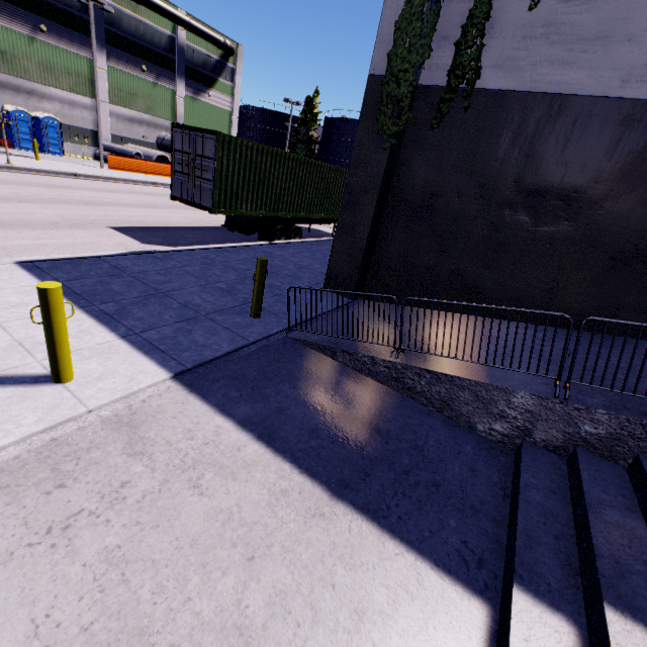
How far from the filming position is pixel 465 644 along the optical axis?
91.7 inches

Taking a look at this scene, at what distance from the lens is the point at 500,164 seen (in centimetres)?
653

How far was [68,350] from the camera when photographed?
12.1 feet

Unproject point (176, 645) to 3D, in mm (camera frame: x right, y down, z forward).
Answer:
(-921, 2016, 2025)

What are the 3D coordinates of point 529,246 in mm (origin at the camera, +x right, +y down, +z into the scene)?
(4208, -1582, 6617)

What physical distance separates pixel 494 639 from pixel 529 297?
6.13 metres

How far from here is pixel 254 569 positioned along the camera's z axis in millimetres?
2486

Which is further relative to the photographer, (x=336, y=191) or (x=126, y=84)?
(x=126, y=84)

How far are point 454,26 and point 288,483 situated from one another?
8613 mm

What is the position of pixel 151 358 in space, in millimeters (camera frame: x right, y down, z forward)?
(-2425, 491, 4551)

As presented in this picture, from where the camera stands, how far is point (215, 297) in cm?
692

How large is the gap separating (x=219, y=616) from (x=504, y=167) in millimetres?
7995

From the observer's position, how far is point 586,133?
576 cm

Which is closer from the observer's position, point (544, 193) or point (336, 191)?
point (544, 193)

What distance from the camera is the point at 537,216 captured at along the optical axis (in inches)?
253

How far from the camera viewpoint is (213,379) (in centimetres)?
447

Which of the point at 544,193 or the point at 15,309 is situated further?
the point at 544,193

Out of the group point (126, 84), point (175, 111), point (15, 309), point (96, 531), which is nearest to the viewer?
point (96, 531)

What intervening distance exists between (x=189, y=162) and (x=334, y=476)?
10.9m

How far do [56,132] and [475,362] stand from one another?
1445 inches

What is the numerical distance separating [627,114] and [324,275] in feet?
23.8

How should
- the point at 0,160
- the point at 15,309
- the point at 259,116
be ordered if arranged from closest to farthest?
the point at 15,309
the point at 0,160
the point at 259,116

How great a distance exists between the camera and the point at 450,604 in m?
2.55
